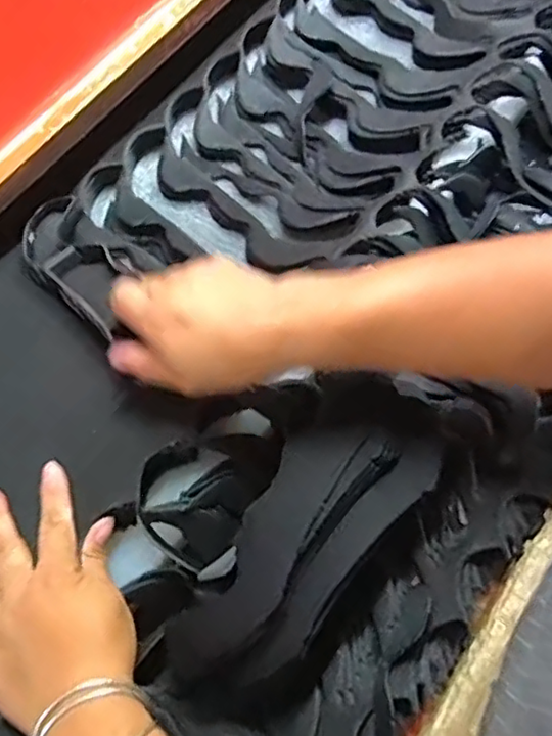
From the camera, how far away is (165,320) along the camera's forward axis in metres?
0.385

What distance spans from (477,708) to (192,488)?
21.9cm

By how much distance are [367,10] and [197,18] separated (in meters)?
0.188

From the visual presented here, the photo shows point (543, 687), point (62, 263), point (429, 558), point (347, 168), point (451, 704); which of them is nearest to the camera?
point (543, 687)

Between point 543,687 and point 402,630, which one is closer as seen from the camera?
point 543,687

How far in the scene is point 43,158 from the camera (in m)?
0.501

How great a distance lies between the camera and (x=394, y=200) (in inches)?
20.02

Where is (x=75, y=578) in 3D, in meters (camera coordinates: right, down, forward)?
(-0.127, 0.133, 0.398)

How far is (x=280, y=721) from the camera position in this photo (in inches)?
15.55

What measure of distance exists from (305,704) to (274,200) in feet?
1.273

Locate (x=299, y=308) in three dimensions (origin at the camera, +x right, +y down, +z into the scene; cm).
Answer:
(1.4, -3.6, 37.5)

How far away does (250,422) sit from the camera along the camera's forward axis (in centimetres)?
46.3

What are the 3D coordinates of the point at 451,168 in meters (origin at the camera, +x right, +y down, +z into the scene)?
(0.151, -0.172, 0.536)

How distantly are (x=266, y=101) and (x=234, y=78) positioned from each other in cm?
5.1

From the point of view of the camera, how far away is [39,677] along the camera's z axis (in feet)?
1.187

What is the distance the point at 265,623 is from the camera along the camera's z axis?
0.367 m

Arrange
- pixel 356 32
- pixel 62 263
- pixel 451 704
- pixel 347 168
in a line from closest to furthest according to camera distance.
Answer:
1. pixel 451 704
2. pixel 62 263
3. pixel 347 168
4. pixel 356 32

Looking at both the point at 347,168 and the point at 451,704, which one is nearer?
the point at 451,704

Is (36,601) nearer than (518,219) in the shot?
Yes

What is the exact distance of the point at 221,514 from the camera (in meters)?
0.438

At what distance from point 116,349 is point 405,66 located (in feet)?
1.307

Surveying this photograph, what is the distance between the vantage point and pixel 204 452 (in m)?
0.453

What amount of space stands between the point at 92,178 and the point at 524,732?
0.503 metres
